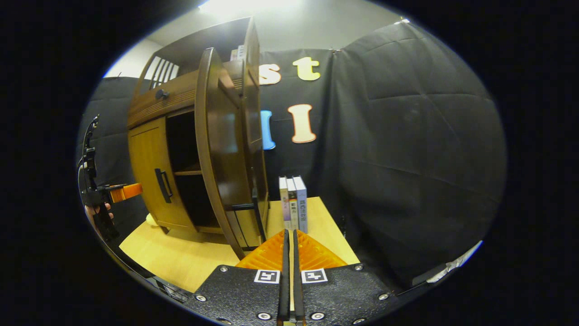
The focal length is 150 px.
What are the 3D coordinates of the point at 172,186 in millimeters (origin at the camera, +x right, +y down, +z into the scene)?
(-373, 72, 340)

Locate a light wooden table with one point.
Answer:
(181, 253)

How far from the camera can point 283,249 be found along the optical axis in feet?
0.309

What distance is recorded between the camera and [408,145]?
18.50 inches

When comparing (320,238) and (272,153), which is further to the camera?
(272,153)

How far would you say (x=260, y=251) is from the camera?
0.298ft

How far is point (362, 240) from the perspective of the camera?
2.439 feet

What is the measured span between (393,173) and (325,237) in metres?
0.456

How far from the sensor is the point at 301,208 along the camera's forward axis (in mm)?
456

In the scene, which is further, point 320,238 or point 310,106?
point 310,106

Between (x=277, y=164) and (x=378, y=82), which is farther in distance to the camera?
(x=277, y=164)

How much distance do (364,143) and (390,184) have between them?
308 millimetres

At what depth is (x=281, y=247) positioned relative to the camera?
0.320ft

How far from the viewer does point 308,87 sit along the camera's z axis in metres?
0.897

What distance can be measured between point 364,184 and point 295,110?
0.691 m

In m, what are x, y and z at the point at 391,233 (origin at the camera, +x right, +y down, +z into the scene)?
(0.520, 0.392, 0.534)

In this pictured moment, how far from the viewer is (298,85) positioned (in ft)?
2.911

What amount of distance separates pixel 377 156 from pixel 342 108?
468 millimetres
